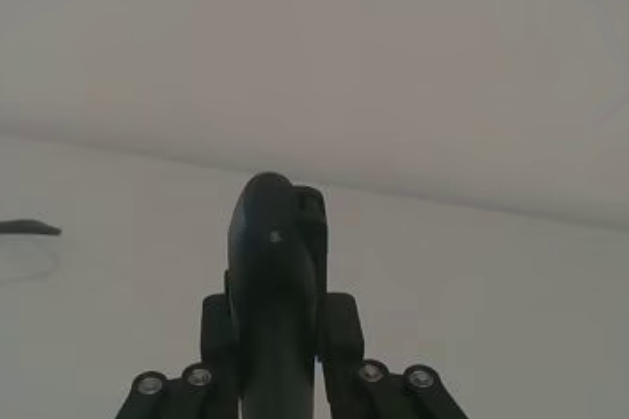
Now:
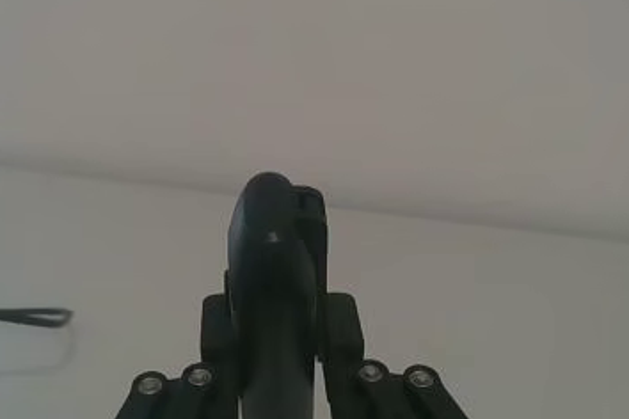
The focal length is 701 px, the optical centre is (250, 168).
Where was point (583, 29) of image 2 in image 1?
[553, 10]
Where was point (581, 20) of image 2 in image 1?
[552, 1]
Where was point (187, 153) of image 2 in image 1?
[147, 125]
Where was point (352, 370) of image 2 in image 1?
on the gripper
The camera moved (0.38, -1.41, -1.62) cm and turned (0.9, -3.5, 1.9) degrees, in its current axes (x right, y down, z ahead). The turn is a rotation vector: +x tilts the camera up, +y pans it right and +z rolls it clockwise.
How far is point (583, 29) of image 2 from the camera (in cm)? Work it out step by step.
In image 1: (553, 10)
Lens distortion: small
Without the rotation = (553, 10) rotated by (-0.9, 3.5, -1.9) degrees = (599, 6)
Shift in y = 6 - 29 = -23 px
Pixels from centre = 6 - 168 = -162 px
Depth = (focal length · move down - pixels from centre · move ahead) / shift = (701 · (-1.41) - (-162) · (-1.62)) / (-23) = (-988.41 - 262.44) / (-23) = -1250.85 / (-23) = 54.4 cm
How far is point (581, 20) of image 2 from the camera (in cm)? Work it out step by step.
In image 1: (552, 1)
Lens distortion: small
Without the rotation = (552, 1) rotated by (-0.9, 3.5, -1.9) degrees = (597, -3)
Shift in y = -3 - 20 = -23 px
Pixels from centre = -3 - 168 = -171 px
Depth = (focal length · move down - pixels from centre · move ahead) / shift = (701 · (-1.41) - (-171) · (-1.62)) / (-23) = (-988.41 - 277.02) / (-23) = -1265.43 / (-23) = 55.0 cm
